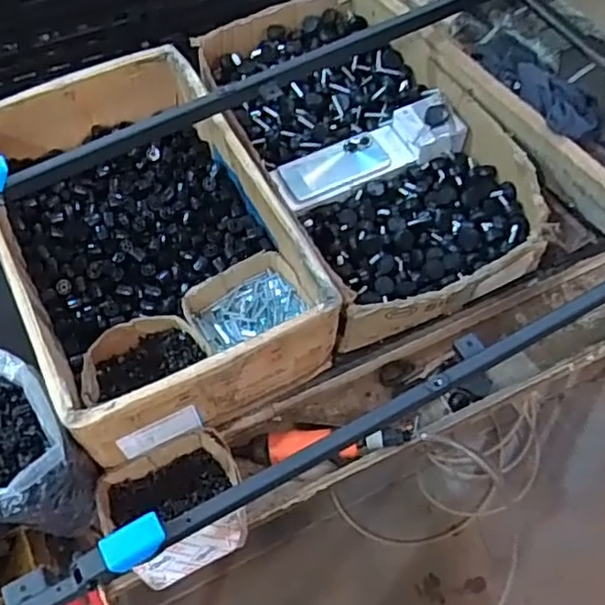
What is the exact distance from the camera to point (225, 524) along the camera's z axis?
2.507 ft

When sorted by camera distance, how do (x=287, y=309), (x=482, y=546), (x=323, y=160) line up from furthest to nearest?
1. (x=482, y=546)
2. (x=323, y=160)
3. (x=287, y=309)

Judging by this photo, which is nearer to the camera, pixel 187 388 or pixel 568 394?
pixel 187 388

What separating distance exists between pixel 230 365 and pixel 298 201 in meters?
0.316

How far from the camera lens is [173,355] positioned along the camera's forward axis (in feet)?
2.824

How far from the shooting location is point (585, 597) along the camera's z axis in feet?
4.498

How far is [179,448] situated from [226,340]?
154 mm

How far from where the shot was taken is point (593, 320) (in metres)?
1.053

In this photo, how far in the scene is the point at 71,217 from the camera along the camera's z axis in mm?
948

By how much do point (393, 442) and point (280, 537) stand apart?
64.1 cm

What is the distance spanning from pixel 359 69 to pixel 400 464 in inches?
34.05

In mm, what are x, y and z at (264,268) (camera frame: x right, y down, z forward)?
(-54, -48, 937)

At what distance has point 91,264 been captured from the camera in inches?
36.29

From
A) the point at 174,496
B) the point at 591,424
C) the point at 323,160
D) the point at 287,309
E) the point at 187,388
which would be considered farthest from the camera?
the point at 591,424

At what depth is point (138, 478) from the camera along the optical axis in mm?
829

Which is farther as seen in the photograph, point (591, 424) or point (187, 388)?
point (591, 424)

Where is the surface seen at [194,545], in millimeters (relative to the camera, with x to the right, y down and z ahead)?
(-125, 280, 755)

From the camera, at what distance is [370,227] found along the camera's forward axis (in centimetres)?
96.4

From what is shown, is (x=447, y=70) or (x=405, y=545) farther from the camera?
(x=405, y=545)

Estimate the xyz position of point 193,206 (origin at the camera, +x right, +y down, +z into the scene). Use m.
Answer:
(-0.164, -0.144, 0.977)

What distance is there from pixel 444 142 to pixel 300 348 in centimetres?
42.6

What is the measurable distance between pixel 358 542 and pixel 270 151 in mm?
867

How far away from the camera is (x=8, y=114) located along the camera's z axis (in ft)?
3.054
